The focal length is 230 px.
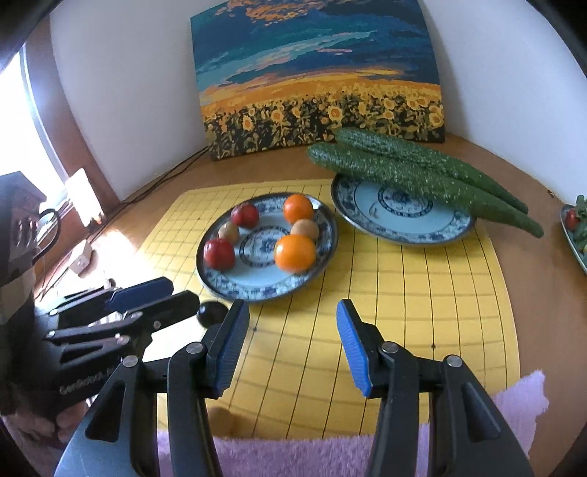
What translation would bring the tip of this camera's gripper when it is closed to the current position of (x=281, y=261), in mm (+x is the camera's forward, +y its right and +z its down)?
(56, -12, -24)

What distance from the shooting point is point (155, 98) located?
37.6 cm

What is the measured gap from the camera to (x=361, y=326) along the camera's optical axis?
0.091m

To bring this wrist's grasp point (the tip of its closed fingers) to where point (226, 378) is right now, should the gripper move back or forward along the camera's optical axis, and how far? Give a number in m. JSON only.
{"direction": "back", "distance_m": 0.059}

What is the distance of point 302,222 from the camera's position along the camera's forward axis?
20.9cm

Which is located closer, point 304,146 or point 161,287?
point 161,287

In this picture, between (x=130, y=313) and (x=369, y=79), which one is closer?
(x=130, y=313)

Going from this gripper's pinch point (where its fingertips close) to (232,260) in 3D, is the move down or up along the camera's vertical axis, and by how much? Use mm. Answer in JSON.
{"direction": "up", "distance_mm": 23}

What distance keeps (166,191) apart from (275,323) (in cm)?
39.0

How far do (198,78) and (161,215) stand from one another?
308 mm

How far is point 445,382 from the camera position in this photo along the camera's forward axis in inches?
2.07

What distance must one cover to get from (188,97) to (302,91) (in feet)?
0.948

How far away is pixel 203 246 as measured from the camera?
23.5 cm

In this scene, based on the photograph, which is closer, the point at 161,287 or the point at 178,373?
the point at 178,373

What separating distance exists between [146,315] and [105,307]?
0.055 metres

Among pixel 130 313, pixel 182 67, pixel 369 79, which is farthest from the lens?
pixel 182 67

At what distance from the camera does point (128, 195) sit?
475 mm

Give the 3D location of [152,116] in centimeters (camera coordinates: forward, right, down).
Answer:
(39.8, -34.2, -31.4)

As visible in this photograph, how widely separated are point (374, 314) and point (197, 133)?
0.551 metres

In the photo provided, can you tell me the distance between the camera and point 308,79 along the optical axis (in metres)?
0.333

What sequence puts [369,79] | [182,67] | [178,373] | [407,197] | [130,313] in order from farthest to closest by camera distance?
[182,67] → [369,79] → [407,197] → [130,313] → [178,373]

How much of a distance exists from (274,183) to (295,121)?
159mm

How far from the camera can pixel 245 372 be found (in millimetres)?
149

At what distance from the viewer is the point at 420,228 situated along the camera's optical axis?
0.660 feet

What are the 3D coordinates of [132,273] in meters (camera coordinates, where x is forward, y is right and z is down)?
(0.256, -0.227, 0.038)

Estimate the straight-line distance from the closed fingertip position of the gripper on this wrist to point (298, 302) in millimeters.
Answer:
56

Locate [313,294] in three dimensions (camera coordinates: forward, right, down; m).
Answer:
(0.186, 0.016, 0.041)
